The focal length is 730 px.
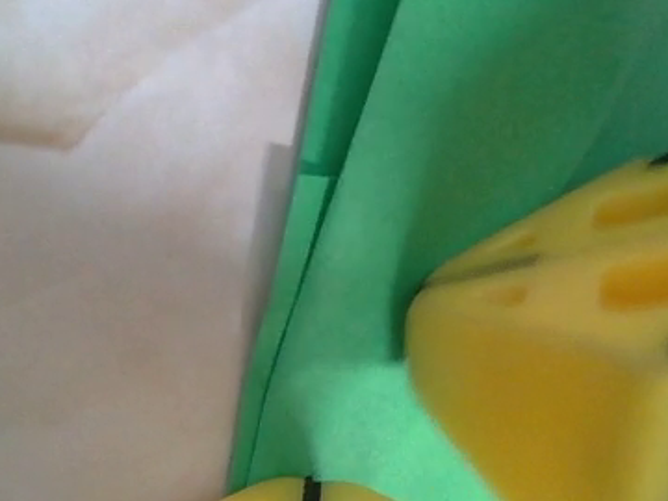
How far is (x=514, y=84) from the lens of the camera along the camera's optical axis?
0.304ft

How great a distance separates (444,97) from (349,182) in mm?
16

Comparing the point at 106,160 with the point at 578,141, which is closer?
the point at 106,160

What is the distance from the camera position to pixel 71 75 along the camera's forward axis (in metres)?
0.067

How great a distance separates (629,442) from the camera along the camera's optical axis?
0.062m

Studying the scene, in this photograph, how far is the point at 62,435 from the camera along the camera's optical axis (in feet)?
0.245

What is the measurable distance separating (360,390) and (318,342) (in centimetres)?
1.1

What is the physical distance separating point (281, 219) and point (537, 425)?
35 mm

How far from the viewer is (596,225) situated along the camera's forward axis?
0.094 metres

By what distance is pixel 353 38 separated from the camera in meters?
0.082

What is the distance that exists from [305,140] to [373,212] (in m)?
0.012

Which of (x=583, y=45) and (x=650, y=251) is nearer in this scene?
(x=650, y=251)

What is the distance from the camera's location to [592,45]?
0.098 m

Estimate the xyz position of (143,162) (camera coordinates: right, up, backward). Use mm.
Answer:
(-19, 9, -73)

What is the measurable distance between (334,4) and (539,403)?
0.154ft

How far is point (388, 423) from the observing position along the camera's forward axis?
99 mm

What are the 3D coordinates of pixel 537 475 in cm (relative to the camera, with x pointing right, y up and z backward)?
(2.1, -2.3, -7.5)

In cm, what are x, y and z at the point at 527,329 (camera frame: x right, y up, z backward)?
(1.9, -0.8, -7.2)

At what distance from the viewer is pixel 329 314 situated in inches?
3.47

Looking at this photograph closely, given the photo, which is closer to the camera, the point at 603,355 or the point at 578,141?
the point at 603,355
